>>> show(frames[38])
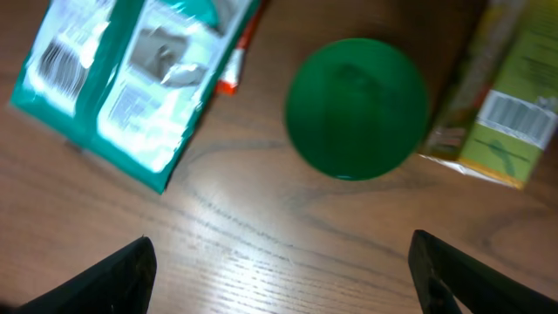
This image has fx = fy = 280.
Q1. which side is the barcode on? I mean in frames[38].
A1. left

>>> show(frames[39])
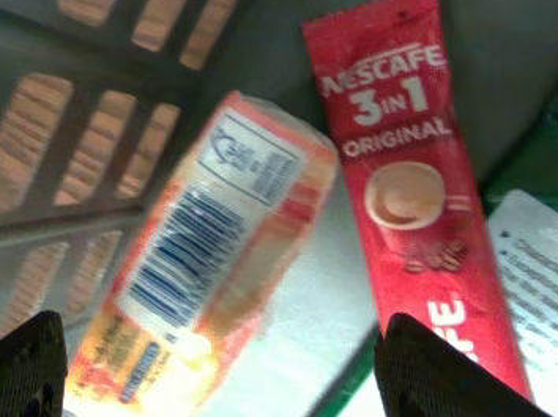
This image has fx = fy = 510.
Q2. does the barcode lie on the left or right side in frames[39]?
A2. left

